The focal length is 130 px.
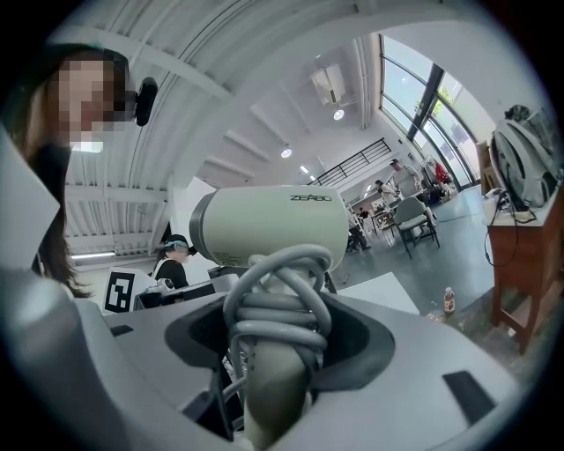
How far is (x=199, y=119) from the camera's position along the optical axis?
1096 mm

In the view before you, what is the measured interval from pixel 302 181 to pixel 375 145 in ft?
14.596

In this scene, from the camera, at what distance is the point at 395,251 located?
76.05 inches

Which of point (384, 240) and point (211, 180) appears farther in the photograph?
point (211, 180)

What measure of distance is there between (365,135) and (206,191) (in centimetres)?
686.0

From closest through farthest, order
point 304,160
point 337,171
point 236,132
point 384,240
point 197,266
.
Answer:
point 197,266 < point 384,240 < point 236,132 < point 337,171 < point 304,160

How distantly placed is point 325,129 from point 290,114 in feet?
7.202

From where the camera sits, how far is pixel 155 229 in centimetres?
219.8

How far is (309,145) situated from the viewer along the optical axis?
19.707ft

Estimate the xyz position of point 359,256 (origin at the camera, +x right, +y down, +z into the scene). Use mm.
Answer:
(1940, 714, 2906)

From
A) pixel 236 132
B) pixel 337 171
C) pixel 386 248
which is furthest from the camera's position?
pixel 337 171

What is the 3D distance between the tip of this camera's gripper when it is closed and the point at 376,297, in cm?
65.3

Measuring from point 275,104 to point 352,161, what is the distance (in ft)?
13.094

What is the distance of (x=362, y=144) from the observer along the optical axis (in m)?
4.849

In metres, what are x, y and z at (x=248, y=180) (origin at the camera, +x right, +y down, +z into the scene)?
(-1.766, -2.689, 7.204)

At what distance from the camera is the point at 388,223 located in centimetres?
231.7

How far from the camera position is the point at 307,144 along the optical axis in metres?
6.038

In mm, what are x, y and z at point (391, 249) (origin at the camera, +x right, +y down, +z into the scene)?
(2164, 430, 2092)

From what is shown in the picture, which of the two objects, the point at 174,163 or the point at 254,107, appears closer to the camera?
the point at 174,163

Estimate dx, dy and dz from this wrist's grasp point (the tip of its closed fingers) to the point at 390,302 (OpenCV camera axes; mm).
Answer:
(461, 253, 296)

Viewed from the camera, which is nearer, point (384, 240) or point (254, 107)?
point (384, 240)

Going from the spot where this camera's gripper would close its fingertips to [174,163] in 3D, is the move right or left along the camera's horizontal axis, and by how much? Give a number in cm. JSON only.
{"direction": "left", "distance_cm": 143.0}

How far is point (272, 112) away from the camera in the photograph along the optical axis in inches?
161.49

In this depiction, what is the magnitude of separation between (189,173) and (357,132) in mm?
6942

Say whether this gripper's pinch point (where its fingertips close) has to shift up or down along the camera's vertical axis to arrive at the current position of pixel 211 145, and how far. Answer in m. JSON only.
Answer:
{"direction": "up", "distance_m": 1.007}

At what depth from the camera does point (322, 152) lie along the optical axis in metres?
5.822

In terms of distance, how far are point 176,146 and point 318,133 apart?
21.810 feet
